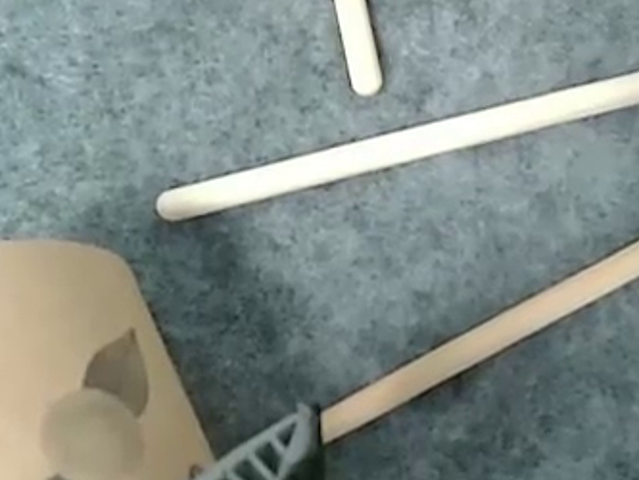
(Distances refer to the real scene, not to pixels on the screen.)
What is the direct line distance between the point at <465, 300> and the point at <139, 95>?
7.3cm
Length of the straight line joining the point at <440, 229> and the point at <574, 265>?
2.6cm
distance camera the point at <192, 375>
16.8cm
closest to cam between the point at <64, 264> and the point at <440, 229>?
the point at <64, 264>
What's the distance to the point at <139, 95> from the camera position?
17.4cm
